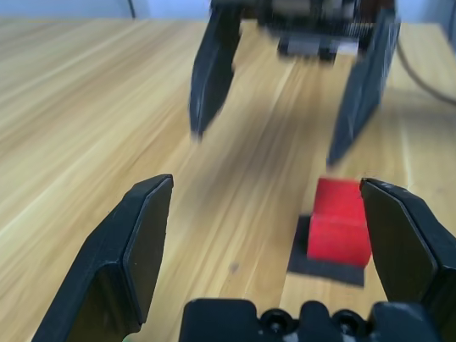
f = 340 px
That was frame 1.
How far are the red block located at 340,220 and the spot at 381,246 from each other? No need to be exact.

~4 inches.

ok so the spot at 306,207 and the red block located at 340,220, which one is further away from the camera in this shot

The spot at 306,207.

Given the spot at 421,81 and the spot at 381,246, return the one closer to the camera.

The spot at 381,246.

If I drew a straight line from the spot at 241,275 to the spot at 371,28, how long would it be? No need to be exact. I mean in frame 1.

~7 inches.

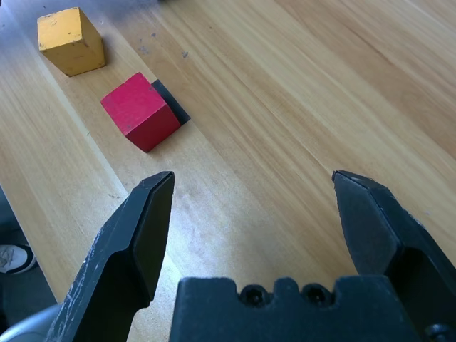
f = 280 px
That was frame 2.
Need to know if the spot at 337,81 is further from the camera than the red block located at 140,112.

Yes.

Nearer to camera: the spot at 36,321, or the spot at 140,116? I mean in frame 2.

The spot at 140,116.

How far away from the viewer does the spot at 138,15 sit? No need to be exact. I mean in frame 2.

~11 inches.

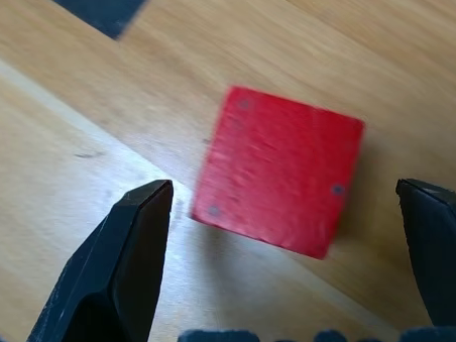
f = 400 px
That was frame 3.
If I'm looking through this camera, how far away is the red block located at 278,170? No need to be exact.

~4 inches.

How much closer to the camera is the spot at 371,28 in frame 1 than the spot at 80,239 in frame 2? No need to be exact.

2 inches.

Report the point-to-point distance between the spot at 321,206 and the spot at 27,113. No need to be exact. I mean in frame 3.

~5 inches.

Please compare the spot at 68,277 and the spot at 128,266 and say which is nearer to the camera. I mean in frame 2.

The spot at 128,266.

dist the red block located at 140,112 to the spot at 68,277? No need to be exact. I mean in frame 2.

~5 inches.

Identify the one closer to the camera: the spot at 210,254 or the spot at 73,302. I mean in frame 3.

The spot at 73,302.

